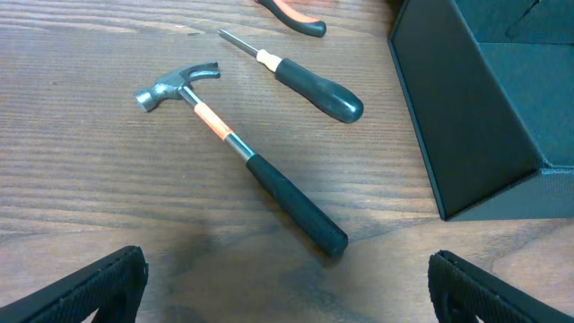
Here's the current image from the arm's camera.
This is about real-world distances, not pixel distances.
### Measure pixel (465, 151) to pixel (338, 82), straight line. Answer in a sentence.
The real-world distance between pixel (465, 151) and pixel (338, 82) is approximately 0.114 metres.

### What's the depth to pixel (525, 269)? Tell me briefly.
The camera sees pixel (525, 269) at a depth of 0.181 metres.

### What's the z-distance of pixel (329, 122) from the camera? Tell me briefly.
Pixel (329, 122) lies at roughly 0.226 metres from the camera.

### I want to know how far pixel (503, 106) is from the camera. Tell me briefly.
Pixel (503, 106) is at a depth of 0.151 metres.

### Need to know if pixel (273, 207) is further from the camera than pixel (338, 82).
No

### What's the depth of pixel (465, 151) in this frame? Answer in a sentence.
From the viewpoint of this photo, pixel (465, 151) is 0.178 metres away.

